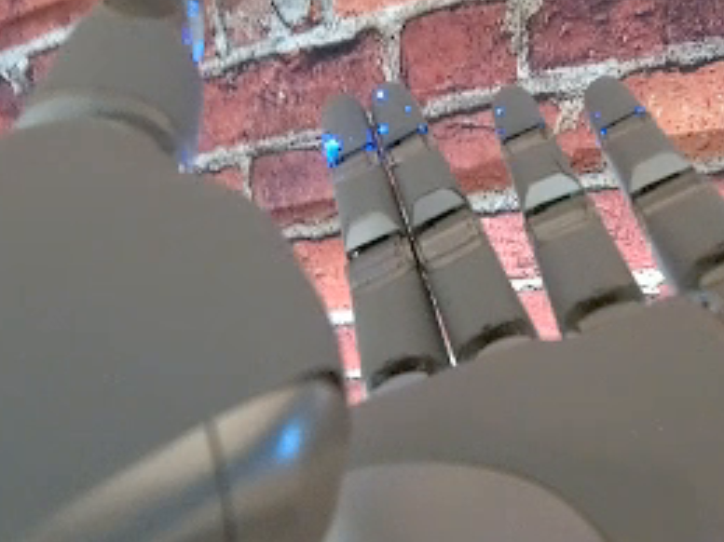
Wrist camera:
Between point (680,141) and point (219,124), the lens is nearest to point (680,141).
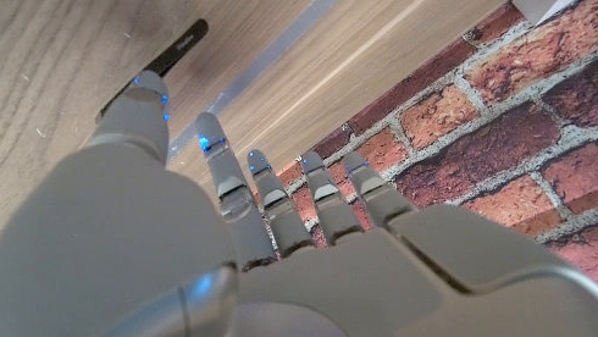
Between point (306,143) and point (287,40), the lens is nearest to point (287,40).
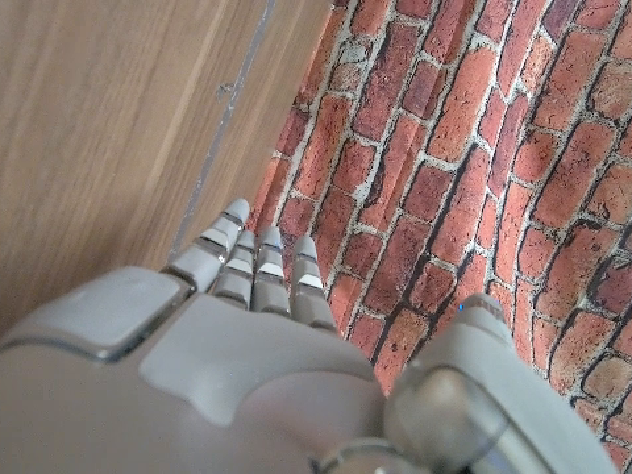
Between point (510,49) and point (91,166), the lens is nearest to point (91,166).
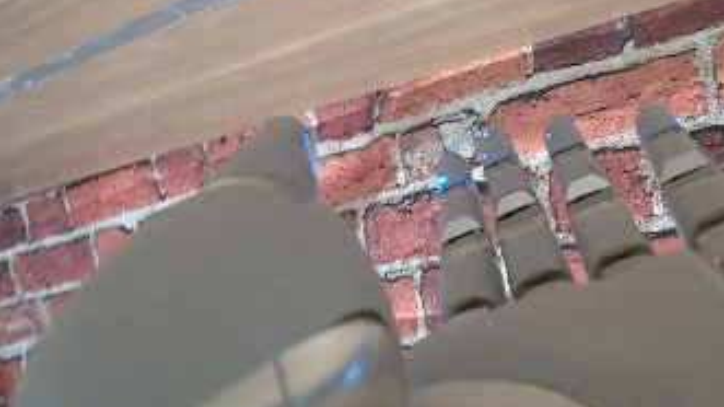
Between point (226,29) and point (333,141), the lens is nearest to point (226,29).
